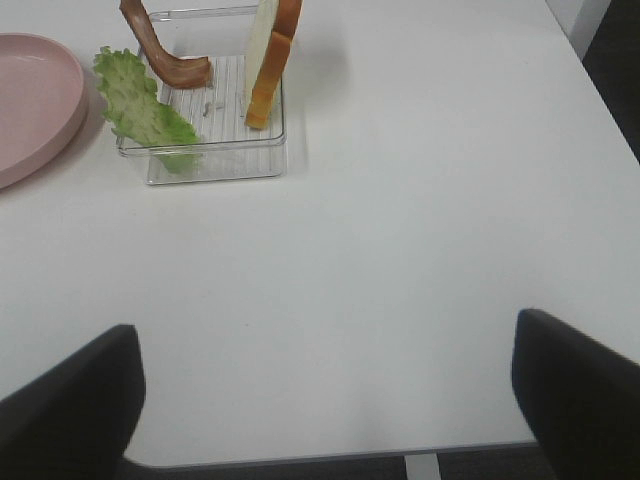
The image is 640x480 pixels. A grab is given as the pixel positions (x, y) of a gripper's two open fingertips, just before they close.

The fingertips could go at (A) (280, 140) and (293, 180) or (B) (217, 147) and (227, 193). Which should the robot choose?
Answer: B

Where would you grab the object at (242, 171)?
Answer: [[145, 194], [189, 141]]

